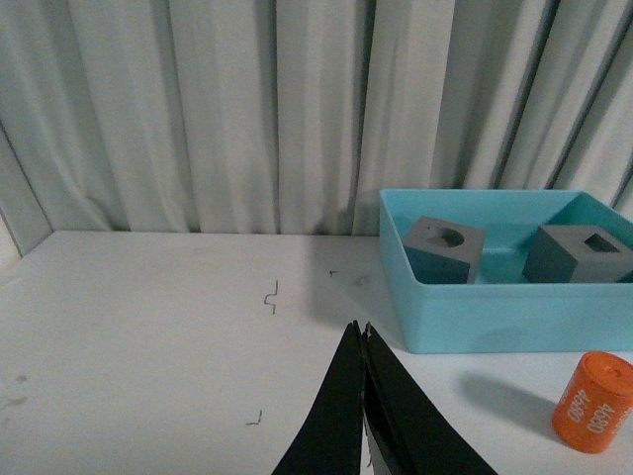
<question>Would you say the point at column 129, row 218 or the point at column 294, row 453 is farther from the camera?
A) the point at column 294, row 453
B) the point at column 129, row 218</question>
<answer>B) the point at column 129, row 218</answer>
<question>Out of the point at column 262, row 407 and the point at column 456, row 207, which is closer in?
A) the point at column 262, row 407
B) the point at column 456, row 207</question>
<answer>A) the point at column 262, row 407</answer>
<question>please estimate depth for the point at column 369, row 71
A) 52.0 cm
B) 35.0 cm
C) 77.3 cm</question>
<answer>A) 52.0 cm</answer>
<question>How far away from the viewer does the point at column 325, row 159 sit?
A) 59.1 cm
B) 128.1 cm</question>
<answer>A) 59.1 cm</answer>
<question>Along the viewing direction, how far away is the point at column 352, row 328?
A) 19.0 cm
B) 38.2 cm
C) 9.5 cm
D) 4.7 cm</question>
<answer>C) 9.5 cm</answer>
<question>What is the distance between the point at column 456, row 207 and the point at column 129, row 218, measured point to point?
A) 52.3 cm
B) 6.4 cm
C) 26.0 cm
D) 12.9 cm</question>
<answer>A) 52.3 cm</answer>
